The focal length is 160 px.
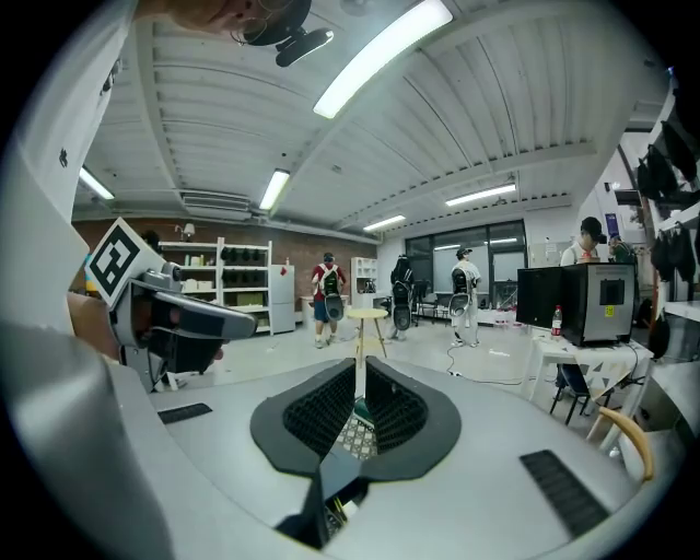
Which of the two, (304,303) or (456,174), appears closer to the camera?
(456,174)

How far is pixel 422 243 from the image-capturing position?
4946 mm

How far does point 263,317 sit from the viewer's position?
3.252m

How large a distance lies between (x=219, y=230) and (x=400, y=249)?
498.2cm

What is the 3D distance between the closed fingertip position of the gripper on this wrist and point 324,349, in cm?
285.5

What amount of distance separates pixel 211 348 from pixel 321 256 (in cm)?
452.0

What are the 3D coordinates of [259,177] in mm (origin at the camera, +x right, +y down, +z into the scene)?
(-1645, -1695, 2295)

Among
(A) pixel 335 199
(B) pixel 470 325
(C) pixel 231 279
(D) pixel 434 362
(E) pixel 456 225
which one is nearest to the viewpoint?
(D) pixel 434 362

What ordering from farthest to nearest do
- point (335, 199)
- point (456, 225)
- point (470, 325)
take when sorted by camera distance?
point (456, 225)
point (335, 199)
point (470, 325)

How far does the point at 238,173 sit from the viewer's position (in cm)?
208.2

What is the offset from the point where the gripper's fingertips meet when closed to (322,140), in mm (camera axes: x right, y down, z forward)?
(-369, -1518, 1332)

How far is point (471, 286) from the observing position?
2327mm

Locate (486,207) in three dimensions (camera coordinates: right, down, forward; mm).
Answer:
(3113, -1724, 3231)

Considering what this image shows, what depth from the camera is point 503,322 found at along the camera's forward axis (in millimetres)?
2784

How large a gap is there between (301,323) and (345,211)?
10.190ft

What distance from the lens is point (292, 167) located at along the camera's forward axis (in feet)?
7.152

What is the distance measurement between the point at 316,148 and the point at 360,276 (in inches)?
158.11

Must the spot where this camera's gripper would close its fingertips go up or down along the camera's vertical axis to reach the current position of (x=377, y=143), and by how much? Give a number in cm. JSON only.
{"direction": "up", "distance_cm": 178.7}

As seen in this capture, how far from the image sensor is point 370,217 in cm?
370.9

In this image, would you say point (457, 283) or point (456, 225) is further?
point (456, 225)

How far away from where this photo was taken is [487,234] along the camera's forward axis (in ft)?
11.382

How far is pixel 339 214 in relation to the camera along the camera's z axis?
414.0 centimetres

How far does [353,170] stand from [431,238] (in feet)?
10.953

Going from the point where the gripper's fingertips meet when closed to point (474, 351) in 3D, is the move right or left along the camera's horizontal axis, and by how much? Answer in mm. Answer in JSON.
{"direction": "right", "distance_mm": 1841}

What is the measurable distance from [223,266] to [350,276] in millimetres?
3430

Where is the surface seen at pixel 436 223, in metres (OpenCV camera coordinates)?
(2.264, -1.561, 4.334)

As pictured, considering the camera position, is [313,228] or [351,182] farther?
[313,228]
